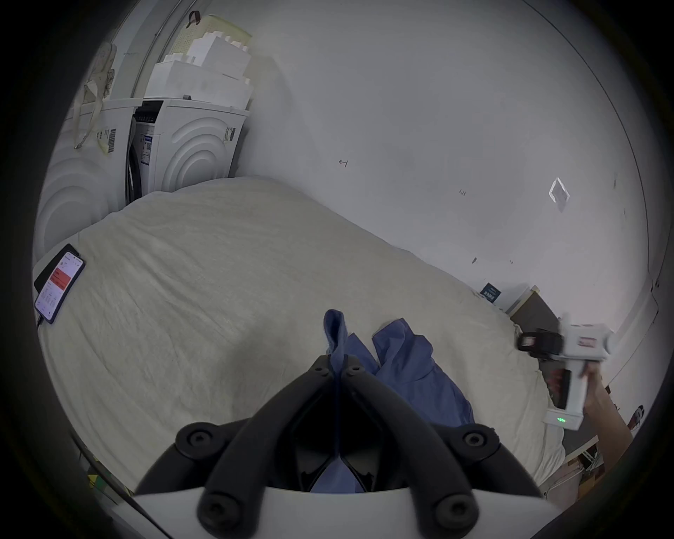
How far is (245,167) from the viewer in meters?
1.044

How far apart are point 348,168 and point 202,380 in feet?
3.455

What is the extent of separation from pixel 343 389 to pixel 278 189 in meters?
0.998

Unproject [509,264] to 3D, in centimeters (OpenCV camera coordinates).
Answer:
(116.2, -3.5, 101.2)

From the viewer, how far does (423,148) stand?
0.836m

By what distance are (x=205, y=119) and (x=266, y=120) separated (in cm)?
43.2

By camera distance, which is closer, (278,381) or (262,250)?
(278,381)

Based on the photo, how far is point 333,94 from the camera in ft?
2.533

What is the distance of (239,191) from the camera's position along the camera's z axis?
69.8cm

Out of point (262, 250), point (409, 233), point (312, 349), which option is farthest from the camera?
point (409, 233)

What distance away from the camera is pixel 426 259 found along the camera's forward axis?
112.3 centimetres

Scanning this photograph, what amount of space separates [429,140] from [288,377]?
1130 mm

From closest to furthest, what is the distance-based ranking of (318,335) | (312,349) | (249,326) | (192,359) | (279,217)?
(192,359)
(249,326)
(312,349)
(318,335)
(279,217)

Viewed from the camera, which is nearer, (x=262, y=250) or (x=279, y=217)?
(x=262, y=250)

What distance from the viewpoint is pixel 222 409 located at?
0.651 ft

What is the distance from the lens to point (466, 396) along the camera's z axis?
39.5 centimetres

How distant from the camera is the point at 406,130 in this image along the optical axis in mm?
807

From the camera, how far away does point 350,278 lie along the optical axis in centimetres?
58.6

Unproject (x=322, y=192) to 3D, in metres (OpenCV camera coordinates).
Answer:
(-0.086, -0.430, 1.054)

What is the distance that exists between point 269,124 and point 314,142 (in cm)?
30.7

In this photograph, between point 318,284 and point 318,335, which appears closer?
point 318,335

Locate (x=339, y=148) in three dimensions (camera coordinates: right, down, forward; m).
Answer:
(0.011, -0.638, 0.918)

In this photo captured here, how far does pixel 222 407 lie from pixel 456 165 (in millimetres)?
1252
